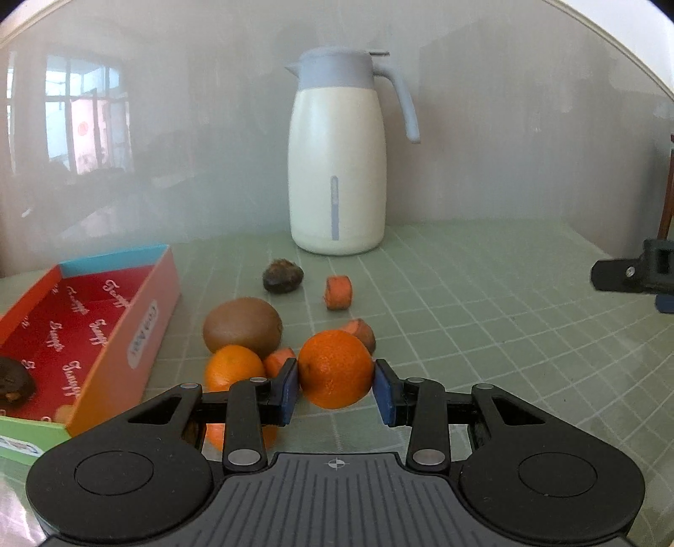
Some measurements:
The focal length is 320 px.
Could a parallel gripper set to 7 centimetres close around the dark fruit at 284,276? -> yes
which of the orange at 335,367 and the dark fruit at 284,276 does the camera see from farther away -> the dark fruit
